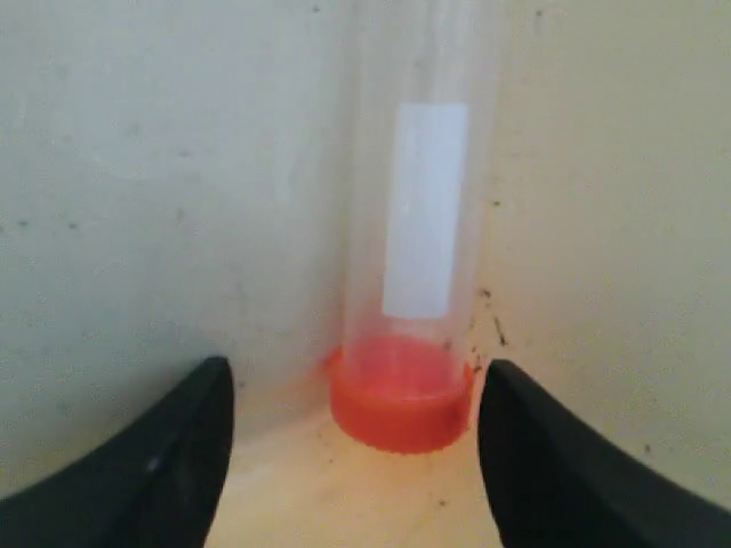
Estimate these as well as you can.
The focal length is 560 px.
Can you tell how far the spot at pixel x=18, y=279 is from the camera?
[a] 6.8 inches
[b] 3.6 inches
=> b
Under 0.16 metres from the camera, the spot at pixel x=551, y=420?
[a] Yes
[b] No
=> a
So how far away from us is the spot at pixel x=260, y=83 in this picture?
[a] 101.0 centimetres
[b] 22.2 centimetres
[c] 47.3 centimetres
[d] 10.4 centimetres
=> d
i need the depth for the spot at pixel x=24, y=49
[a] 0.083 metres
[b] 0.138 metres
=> a
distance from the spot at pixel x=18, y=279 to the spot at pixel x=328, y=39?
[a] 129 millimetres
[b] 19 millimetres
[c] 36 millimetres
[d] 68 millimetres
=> d
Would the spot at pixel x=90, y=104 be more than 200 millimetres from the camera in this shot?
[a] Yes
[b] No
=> b
